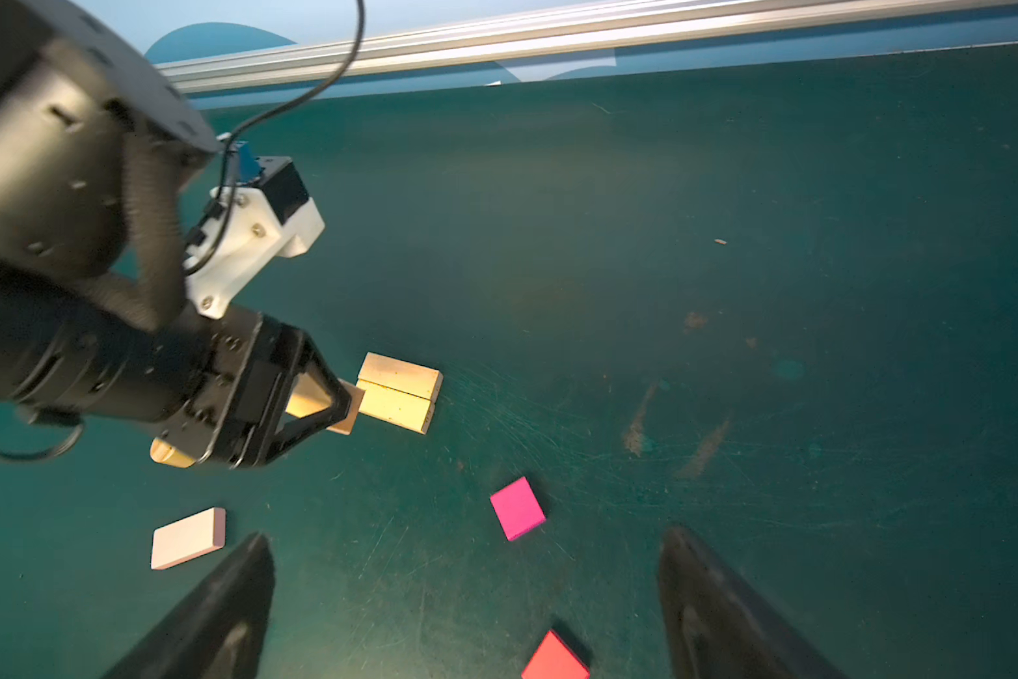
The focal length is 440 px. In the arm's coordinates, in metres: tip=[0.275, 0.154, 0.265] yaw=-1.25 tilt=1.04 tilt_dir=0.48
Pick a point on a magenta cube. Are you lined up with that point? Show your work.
Magenta cube: at (516, 506)
Where the gripper would land if lowered vertically: (548, 581)
Offset right in the picture ≈ -0.016 m
Offset up in the picture ≈ 0.043 m
Picture right, in the arm's axes = (cos(yaw), sin(yaw)) = (cos(-1.25), sin(-1.25)) = (0.315, -0.949)
Picture up, in the arm's axes = (-sin(yaw), cos(yaw)) = (0.949, 0.315)
Move = offset right * picture right + offset up * picture up = -0.016 * (0.315, -0.949) + 0.043 * (0.949, 0.315) = (0.036, 0.029) m
Target = tip + move = (0.275, 0.154) + (0.036, 0.029) = (0.311, 0.183) m
Distance to move = sqrt(0.036^2 + 0.029^2) = 0.046 m
Lined up (within 0.02 m)? 0.046 >= 0.02, so no
